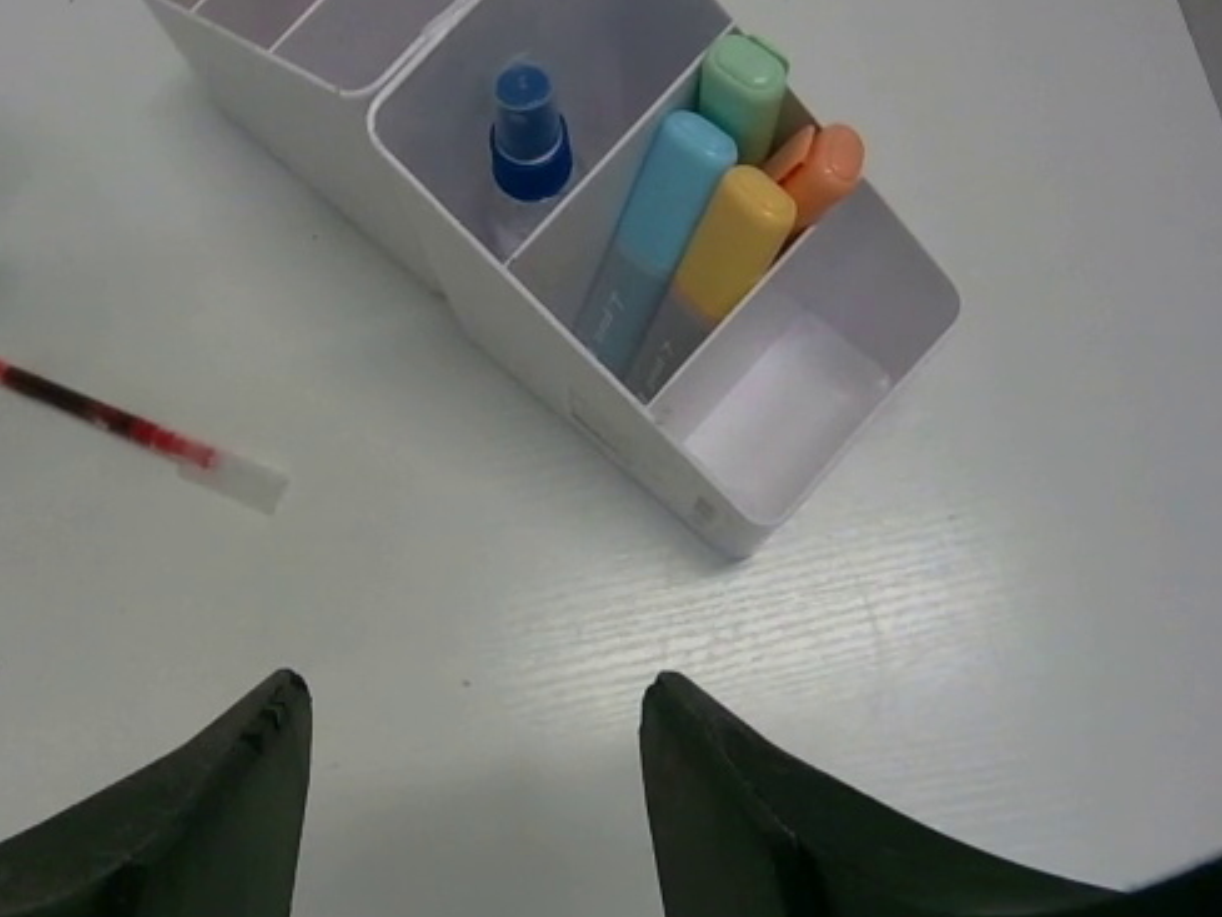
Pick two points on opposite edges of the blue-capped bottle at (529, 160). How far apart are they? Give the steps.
True span ≈ 2.2 cm
Edge pixels: (492, 160), (572, 162)
Apparent span = √((572 − 492)² + (162 − 160)²) = 80 px
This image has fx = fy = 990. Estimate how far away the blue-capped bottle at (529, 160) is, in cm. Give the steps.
Distance = focal length × true span / apparent span = 990 × 2.2 / 80 = 27.2 cm
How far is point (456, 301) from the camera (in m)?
0.333
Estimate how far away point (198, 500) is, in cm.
37.8
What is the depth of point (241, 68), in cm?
31.2
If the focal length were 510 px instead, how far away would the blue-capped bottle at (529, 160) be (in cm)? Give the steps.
Distance = focal length × true span / apparent span = 510 × 2.2 / 80 = 14.0 cm
